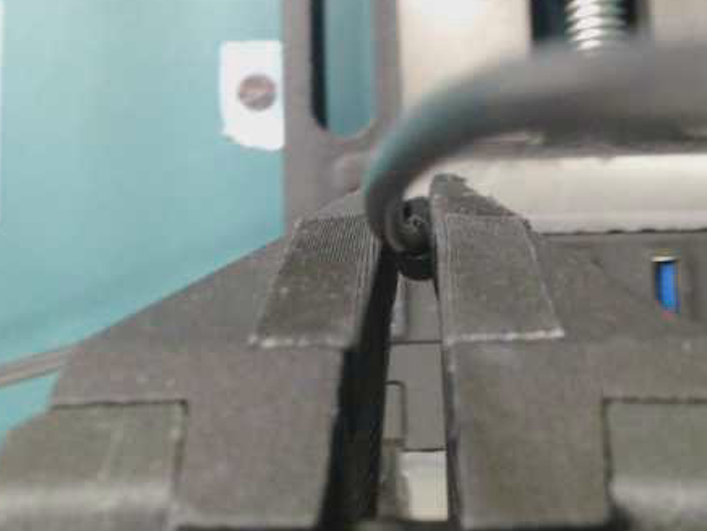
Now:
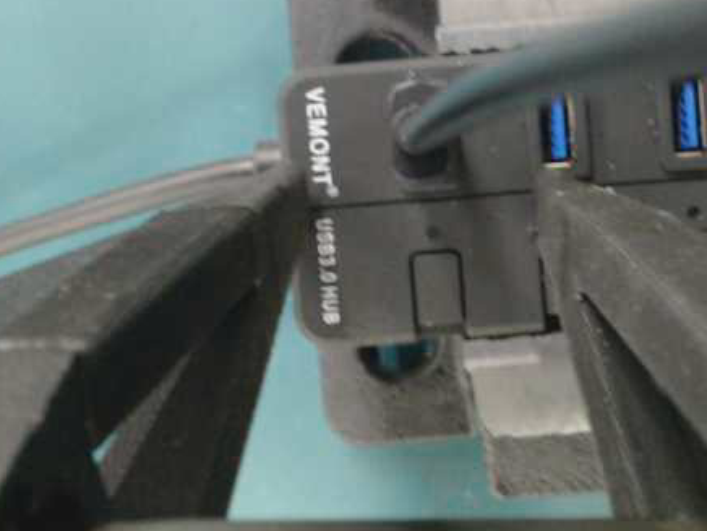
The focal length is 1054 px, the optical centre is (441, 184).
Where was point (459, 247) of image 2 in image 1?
[403, 380]
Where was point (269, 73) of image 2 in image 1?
[263, 242]
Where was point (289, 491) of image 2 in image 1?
out of view
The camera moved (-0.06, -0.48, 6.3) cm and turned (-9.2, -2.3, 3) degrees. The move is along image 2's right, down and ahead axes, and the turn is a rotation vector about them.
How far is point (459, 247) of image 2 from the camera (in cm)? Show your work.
In image 1: (403, 380)
Lens distortion: small
Without the rotation = (403, 380) rotated by (9.2, 2.3, -3) degrees = (451, 209)
Disparity in y = 209 − 247 = -38 px
Pixels from centre = 209 − 184 = 25 px
Depth = (focal length × move down − pixels from centre × move ahead) ÷ disparity = (1054 × (-0.48) − 25 × 6.3) ÷ (-38) = (-505.92 − 157.5) ÷ (-38) = -663.42 ÷ (-38) = 17.5 cm
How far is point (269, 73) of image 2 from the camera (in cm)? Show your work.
In image 1: (263, 242)
Lens distortion: small
Without the rotation = (263, 242) rotated by (9.2, 2.3, -3) degrees = (305, 81)
Disparity in x = 305 − 269 = 36 px
Pixels from centre = 305 − 441 = -136 px
Depth = (focal length × move right − pixels from centre × move ahead) ÷ disparity = (1054 × (-0.06) − (-136) × 6.3) ÷ 36 = (-63.24 − (-856.8)) ÷ 36 = 793.56 ÷ 36 = 22.0 cm
